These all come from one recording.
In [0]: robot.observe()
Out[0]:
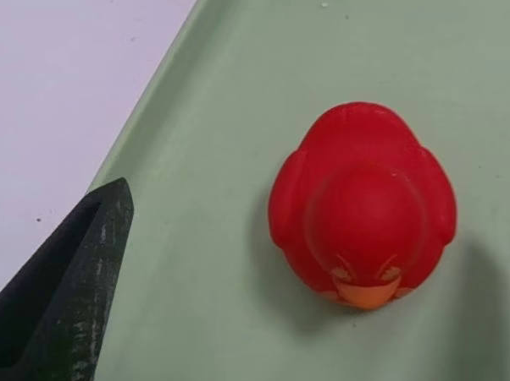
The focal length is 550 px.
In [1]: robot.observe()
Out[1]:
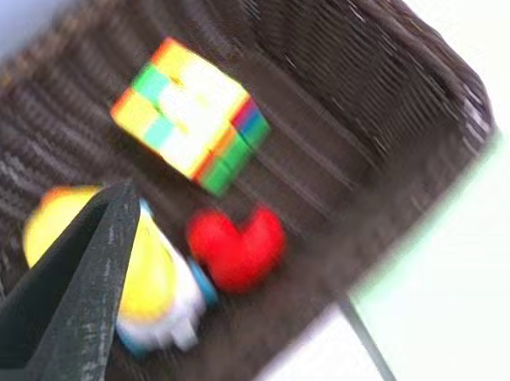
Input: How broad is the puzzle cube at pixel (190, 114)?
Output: roughly 8.1 cm
